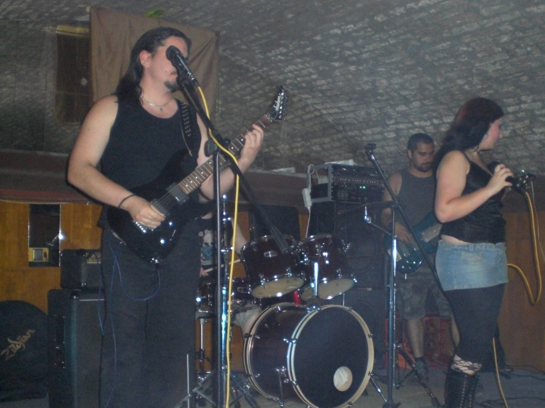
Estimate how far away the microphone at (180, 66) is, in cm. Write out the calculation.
Edges: (172, 45), (193, 86)
True size parallel to the image plane ≈ 16.9 cm
Apparent size = √((193 − 172)² + (86 − 45)²) = 46 px
Focal length ≈ 740 px
Depth = focal length × true size / apparent size = 740 × 16.9 / 46 = 271.9 cm
